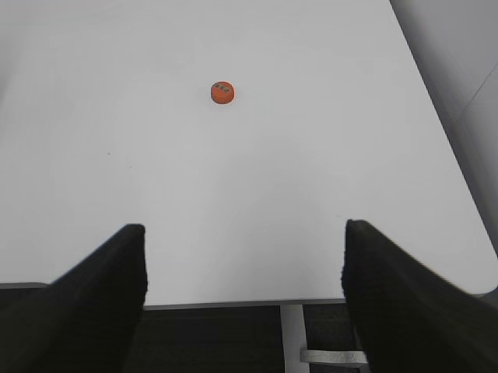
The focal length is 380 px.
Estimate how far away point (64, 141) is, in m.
0.438
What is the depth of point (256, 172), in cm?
42.7
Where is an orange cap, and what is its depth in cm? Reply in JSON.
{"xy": [222, 89], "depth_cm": 47.1}
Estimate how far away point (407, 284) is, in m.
0.082
